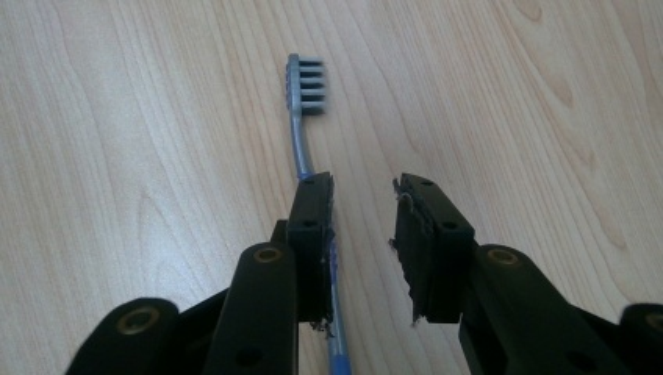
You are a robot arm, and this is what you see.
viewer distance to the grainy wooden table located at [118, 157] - 15.0 cm.
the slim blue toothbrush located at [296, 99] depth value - 15.3 cm.
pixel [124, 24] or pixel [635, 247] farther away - Pixel [635, 247].
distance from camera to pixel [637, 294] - 18.3 cm.
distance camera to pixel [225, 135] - 15.8 cm.
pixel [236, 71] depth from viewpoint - 16.1 cm.
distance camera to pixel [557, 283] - 17.6 cm.
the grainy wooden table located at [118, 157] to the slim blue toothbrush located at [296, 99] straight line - 8.4 cm.
